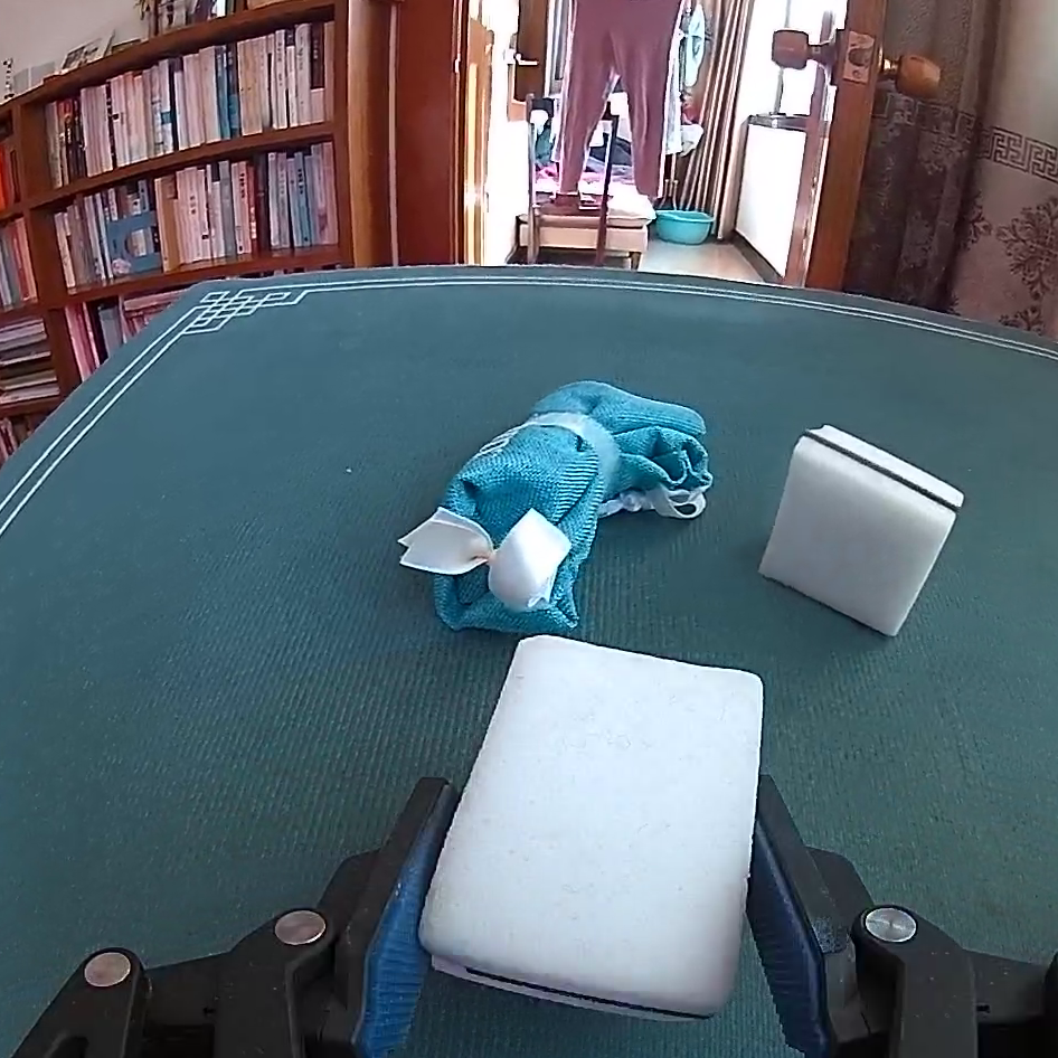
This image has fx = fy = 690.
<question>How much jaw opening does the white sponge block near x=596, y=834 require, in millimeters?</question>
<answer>45</answer>
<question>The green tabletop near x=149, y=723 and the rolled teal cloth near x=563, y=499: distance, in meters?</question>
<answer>0.13</answer>
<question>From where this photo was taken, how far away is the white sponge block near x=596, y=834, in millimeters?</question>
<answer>98</answer>
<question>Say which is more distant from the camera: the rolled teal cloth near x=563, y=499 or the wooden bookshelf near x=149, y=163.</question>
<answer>wooden bookshelf</answer>
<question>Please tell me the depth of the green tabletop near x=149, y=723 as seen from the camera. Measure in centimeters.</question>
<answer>16</answer>
